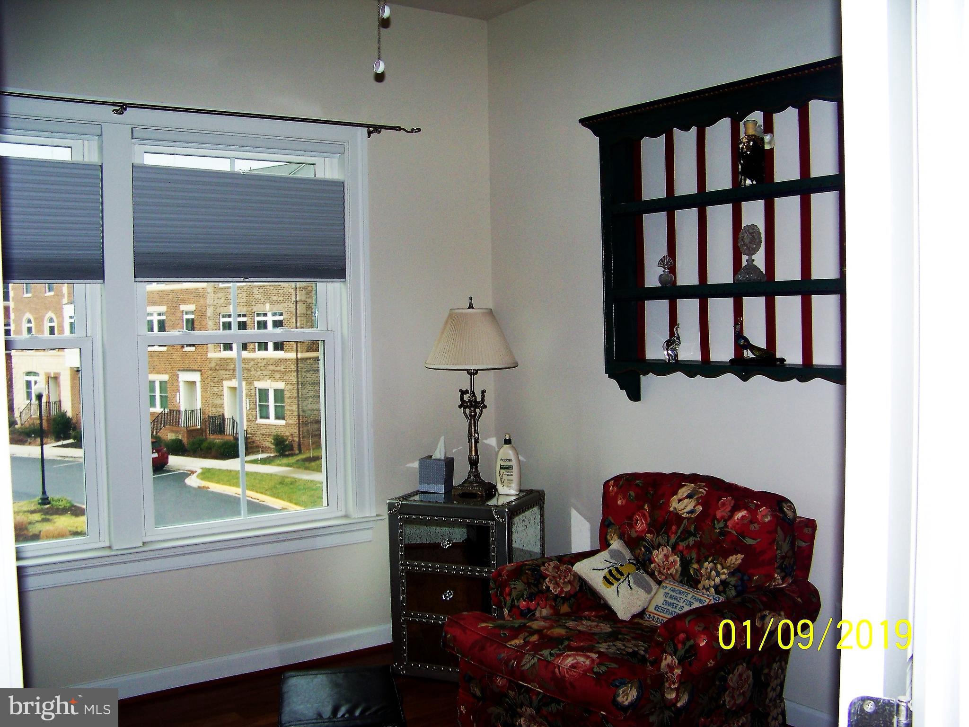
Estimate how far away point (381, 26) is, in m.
2.083
